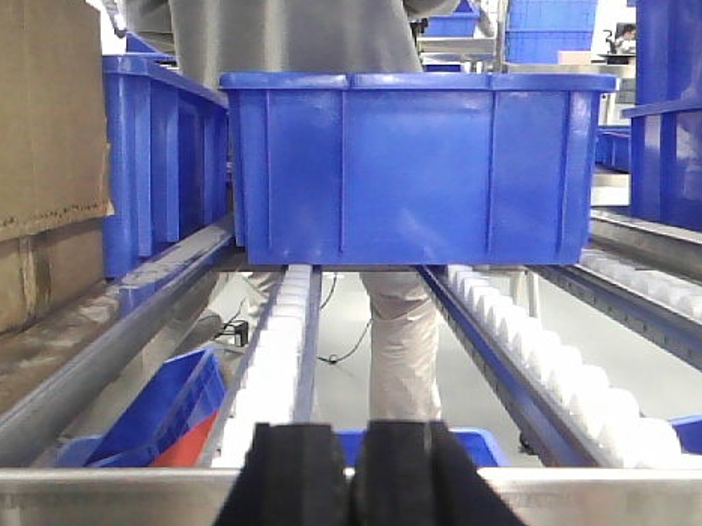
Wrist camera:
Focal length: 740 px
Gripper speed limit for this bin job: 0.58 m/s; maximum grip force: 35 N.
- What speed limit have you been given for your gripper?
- My gripper speed limit is 0.58 m/s.
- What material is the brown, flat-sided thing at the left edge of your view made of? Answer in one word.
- Cardboard
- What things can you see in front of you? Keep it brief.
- Blue bins, white roller tracks, metal rails, cardboard, a person, a black cable
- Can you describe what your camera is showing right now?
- A blue plastic bin sits across two tracks of white rollers on a metal rack, with a person standing behind it and more blue bins and cardboard around.
- How far from the camera would you say the spot at pixel (462, 145) is? No need to be exact.
- roughly 66 cm
